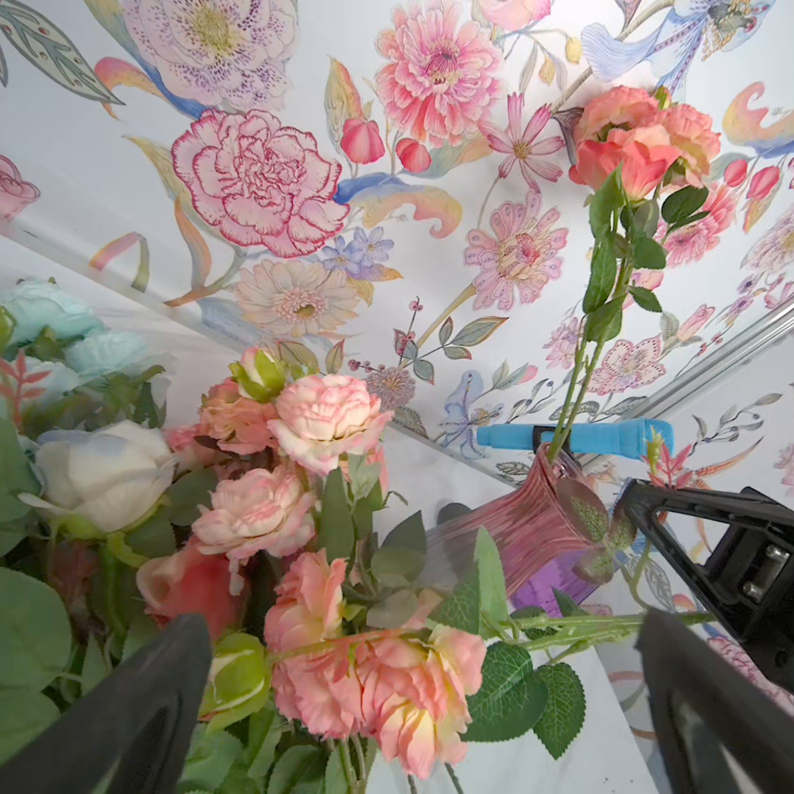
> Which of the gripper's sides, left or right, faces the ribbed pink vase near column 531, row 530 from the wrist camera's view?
right
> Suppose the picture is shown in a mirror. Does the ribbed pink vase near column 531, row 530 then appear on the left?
yes
